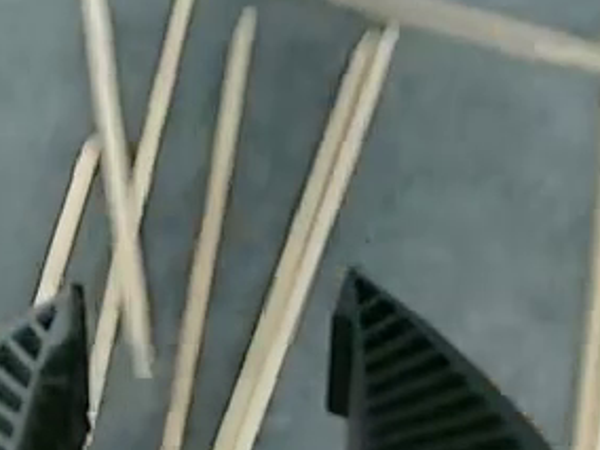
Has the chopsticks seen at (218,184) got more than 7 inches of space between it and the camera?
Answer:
Yes.
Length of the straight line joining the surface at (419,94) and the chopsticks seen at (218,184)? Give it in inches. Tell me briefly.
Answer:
About 2.8 inches apart.
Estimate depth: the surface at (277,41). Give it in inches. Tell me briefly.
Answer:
Roughly 12.2 inches from the viewpoint.
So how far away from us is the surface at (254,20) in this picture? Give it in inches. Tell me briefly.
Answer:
12.1 inches.
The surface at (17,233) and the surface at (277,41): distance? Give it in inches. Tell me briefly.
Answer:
Looks like 4.1 inches.
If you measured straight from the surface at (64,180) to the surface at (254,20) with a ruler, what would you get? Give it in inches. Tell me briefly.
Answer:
~3.2 inches
